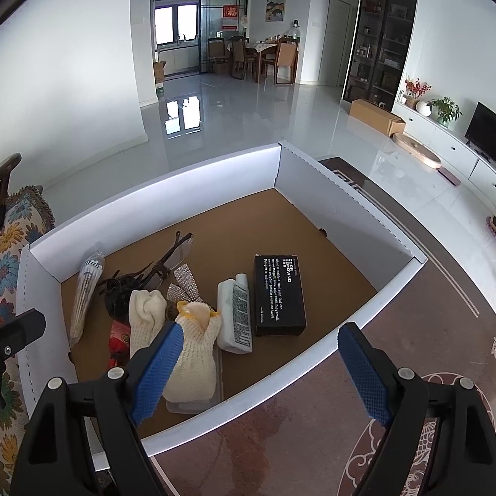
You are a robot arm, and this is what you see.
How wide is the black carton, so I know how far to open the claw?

About 58 mm across.

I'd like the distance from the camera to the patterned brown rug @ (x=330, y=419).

Looks like 215 mm.

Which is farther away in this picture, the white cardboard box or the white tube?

It would be the white cardboard box.

